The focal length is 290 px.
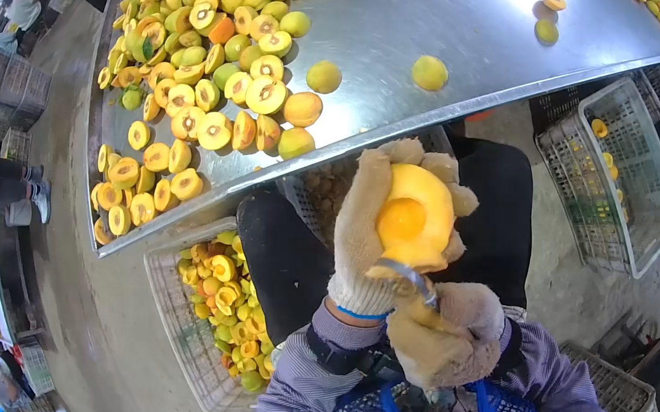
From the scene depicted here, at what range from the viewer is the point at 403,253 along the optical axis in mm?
145

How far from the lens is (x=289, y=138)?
0.448m

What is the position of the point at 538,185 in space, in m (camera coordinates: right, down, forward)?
(0.638, -0.057, 0.715)

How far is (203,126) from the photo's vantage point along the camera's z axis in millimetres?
463

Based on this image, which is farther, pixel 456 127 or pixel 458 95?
pixel 456 127

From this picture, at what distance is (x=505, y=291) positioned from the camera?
39.0cm

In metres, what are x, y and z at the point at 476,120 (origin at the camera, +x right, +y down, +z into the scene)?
(0.450, -0.262, 0.775)

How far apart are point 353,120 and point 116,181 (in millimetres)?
482

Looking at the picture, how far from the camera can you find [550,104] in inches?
27.20

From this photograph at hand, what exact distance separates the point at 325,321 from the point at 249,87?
39.1cm

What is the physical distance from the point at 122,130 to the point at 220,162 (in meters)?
0.338

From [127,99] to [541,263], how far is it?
123.6 centimetres

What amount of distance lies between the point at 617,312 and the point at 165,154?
1448 mm

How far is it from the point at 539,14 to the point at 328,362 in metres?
0.712

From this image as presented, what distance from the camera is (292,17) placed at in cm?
45.6

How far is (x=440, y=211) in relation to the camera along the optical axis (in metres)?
0.178

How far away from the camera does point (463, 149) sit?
1.684 feet

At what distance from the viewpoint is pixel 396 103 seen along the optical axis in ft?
1.458

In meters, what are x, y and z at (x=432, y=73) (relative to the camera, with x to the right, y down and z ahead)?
(0.162, -0.214, 0.407)
